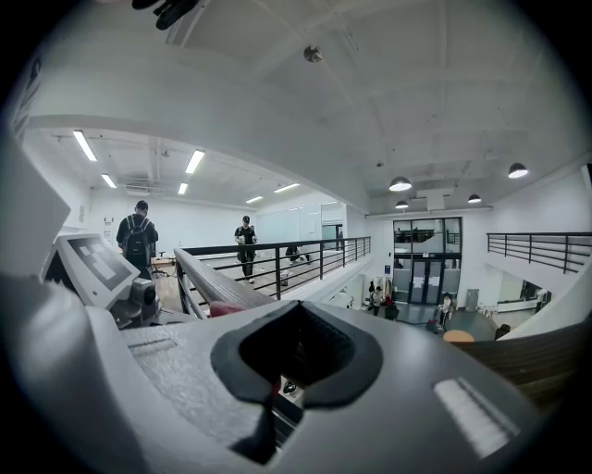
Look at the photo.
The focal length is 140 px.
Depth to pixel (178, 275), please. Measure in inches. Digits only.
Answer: 36
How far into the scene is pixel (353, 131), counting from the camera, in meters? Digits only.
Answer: 2.87
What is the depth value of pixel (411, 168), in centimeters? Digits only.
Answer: 395
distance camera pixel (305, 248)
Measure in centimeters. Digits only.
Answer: 566
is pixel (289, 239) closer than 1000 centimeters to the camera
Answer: Yep
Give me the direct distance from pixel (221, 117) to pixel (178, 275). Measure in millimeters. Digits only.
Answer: 1725
